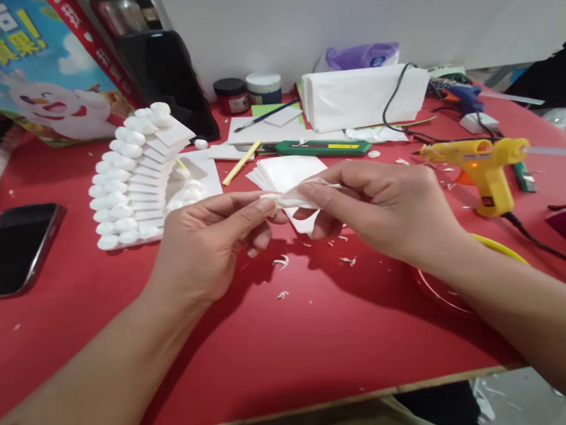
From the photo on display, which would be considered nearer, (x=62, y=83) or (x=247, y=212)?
(x=247, y=212)

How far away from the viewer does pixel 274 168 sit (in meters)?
0.313

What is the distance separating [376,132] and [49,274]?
496 mm

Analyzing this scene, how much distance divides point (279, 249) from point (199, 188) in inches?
5.81

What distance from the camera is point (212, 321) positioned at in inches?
8.33

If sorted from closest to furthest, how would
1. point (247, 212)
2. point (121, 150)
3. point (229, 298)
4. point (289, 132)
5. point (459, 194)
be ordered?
point (247, 212), point (229, 298), point (121, 150), point (459, 194), point (289, 132)

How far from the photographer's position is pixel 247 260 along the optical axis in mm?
249

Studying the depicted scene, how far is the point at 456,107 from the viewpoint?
403 mm

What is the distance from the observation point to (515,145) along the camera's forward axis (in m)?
0.220

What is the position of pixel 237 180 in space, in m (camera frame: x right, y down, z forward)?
(-0.065, -0.060, 0.325)

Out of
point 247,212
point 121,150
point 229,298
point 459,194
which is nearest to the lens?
point 247,212

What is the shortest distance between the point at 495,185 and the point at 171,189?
0.376 m

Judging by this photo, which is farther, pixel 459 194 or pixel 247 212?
pixel 459 194

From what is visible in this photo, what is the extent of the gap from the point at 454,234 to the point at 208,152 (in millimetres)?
332

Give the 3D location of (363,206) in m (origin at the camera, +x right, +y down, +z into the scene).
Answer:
(0.053, -0.005, 0.155)

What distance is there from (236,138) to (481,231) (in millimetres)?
355

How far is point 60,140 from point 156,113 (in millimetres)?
233

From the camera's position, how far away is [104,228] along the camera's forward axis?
25.0 centimetres

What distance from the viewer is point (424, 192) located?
0.138 meters

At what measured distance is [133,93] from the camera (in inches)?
13.46

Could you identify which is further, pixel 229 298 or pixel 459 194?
pixel 459 194

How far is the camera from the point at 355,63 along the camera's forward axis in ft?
1.253

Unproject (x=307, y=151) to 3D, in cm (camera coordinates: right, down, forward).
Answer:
(3.5, -11.6, 33.6)
